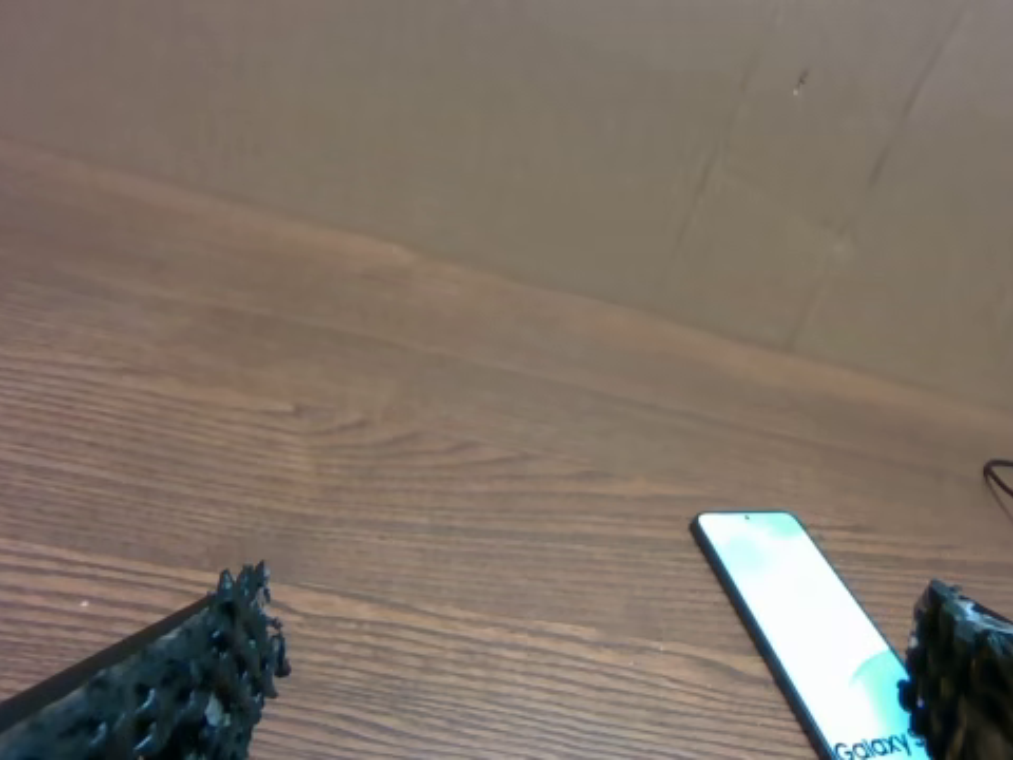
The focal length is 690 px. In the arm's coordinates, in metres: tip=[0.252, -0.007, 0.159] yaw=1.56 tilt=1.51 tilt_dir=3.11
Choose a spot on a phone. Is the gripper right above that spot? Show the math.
Phone: at (836, 666)
Going straight down, the gripper lands: below the picture
Gap right in the picture ≈ 0.181 m
Gap up in the picture ≈ 0.156 m
Picture right, in the arm's axes = (cos(yaw), sin(yaw)) = (cos(1.56), sin(1.56)) = (0.011, 1.000)
Picture up, in the arm's axes = (-sin(yaw), cos(yaw)) = (-1.000, 0.011)
Move = gap right · picture right + gap up · picture up = 0.181 · (0.011, 1.000) + 0.156 · (-1.000, 0.011) = (-0.154, 0.183) m
Target = tip + move = (0.252, -0.007) + (-0.154, 0.183) = (0.098, 0.176) m
Distance to move = √((-0.154)² + 0.183²) = 0.239 m
Lined up (within 0.02 m)? 0.239 ≥ 0.02, so no
